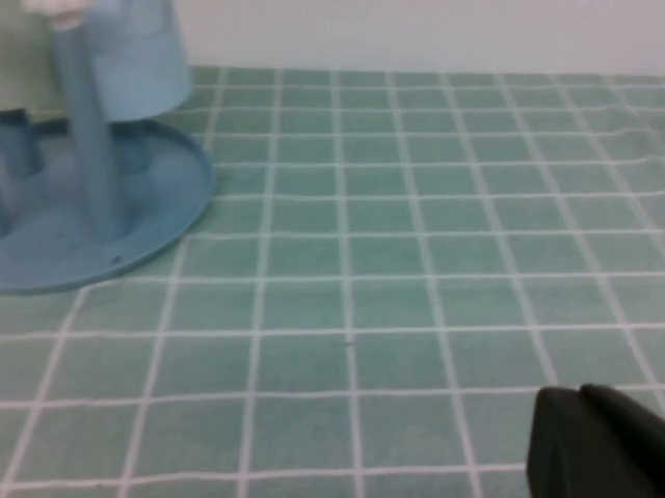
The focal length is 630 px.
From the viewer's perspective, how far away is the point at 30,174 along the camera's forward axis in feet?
1.128

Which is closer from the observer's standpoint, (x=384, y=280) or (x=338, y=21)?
(x=384, y=280)

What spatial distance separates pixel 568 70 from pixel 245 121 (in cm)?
24.3

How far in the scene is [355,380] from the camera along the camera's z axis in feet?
0.844

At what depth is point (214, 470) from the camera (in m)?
0.227

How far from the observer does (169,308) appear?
0.925ft

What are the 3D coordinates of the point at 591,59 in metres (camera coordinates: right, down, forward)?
(0.194, -0.144, 0.459)

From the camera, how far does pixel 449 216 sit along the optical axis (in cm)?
33.7

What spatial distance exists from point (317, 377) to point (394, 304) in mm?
54

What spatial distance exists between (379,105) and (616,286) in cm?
19.6

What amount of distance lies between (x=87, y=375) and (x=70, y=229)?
91mm

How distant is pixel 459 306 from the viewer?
28.9cm

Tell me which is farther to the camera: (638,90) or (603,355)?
(638,90)

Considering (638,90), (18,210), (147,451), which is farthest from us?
(638,90)

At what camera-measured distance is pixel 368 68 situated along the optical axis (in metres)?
0.457

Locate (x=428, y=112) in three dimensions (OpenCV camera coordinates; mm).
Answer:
(69, -96, 415)

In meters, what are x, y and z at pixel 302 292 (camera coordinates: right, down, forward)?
(-0.010, 0.016, 0.292)

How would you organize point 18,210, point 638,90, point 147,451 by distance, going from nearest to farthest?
point 147,451 → point 18,210 → point 638,90

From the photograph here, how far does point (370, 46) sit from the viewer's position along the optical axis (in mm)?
449

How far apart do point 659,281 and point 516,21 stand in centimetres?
22.5

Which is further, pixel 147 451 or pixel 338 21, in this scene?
pixel 338 21

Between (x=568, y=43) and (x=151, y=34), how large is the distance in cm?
30.4

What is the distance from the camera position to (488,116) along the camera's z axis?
41.4cm
